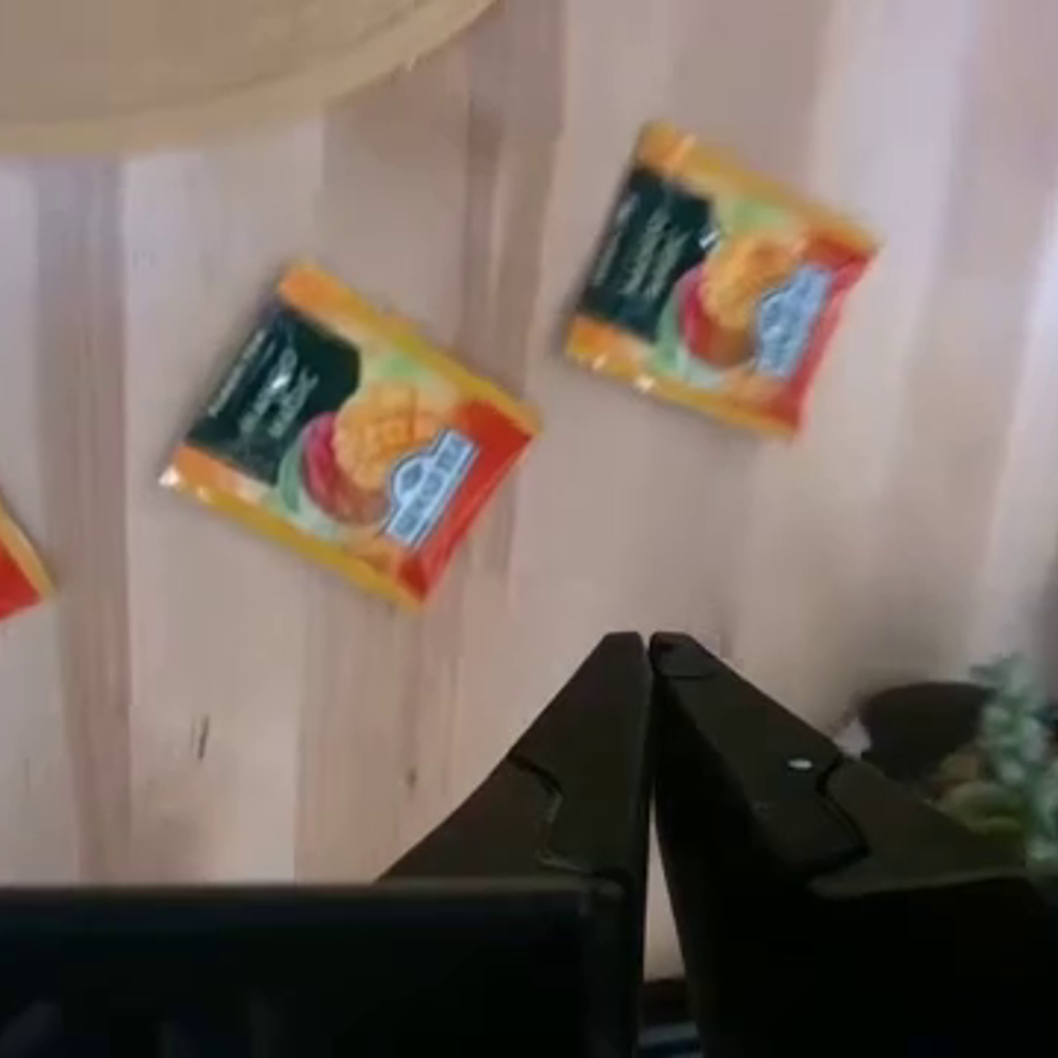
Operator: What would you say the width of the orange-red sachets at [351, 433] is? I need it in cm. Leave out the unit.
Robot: 7.6
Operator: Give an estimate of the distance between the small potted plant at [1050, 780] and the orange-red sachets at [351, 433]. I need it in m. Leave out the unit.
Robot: 0.211
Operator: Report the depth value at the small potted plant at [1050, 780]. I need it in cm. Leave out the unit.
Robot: 26.1
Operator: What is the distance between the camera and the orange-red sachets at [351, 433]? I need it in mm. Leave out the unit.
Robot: 249
